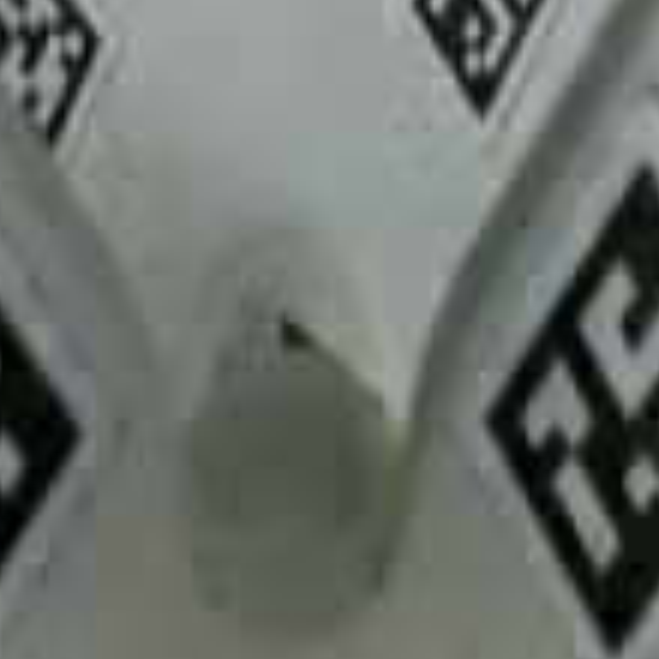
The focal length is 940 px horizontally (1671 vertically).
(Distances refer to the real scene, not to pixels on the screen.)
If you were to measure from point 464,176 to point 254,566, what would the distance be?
113mm

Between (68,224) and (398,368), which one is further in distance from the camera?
(398,368)

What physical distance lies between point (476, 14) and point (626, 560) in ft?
0.369

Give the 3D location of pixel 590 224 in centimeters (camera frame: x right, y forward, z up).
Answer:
(2.3, 8.4, 0.5)

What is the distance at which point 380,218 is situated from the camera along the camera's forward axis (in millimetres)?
195

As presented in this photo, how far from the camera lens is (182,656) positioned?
89 millimetres

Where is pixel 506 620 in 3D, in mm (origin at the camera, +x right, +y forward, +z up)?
(17, 90, -16)

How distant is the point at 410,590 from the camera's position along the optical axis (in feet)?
0.292

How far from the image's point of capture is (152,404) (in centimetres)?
8.8

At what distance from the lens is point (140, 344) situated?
8.8cm

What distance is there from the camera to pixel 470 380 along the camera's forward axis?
0.282 feet

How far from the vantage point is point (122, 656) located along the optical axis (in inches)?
3.49

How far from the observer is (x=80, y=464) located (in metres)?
0.086

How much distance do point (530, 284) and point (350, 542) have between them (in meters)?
0.024

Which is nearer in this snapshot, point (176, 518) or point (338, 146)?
point (176, 518)

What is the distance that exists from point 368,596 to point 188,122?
0.112 m

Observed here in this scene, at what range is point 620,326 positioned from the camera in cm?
8.5

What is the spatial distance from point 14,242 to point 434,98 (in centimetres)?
12.2

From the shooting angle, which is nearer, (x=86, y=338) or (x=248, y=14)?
(x=86, y=338)

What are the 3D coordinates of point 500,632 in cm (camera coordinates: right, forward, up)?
(1.6, 9.0, -1.6)
